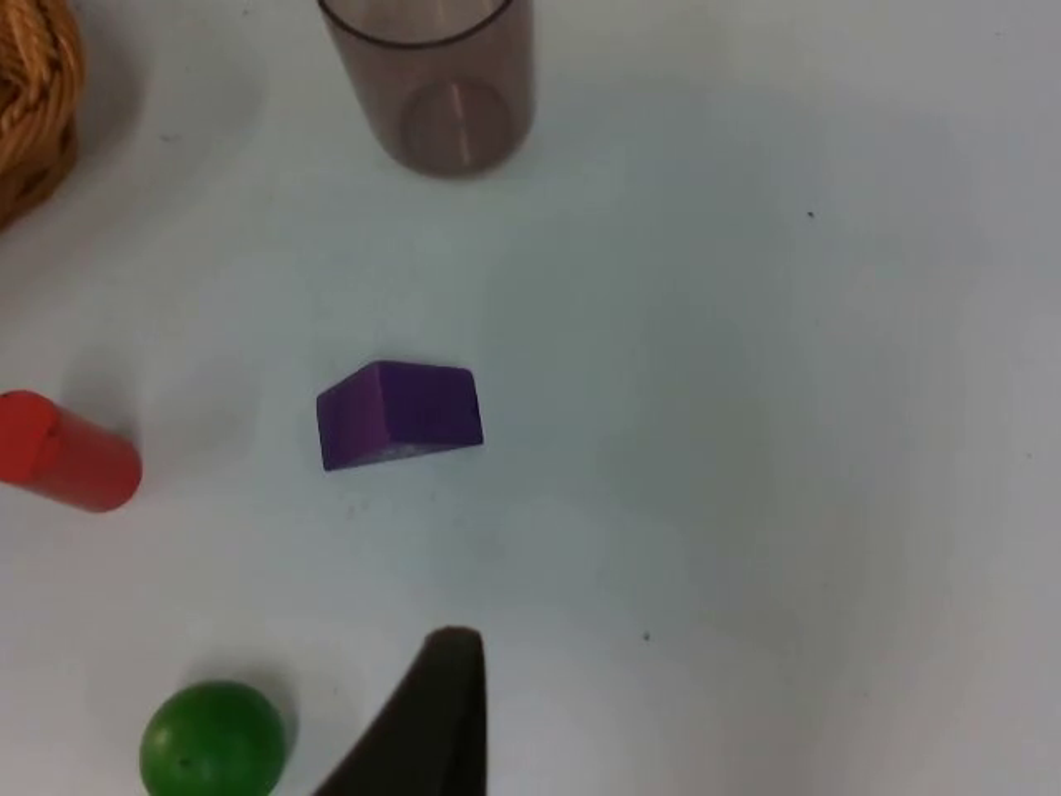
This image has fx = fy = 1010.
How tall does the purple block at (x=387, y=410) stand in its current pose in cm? 3.2cm.
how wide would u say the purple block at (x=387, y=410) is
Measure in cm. 3.3cm.
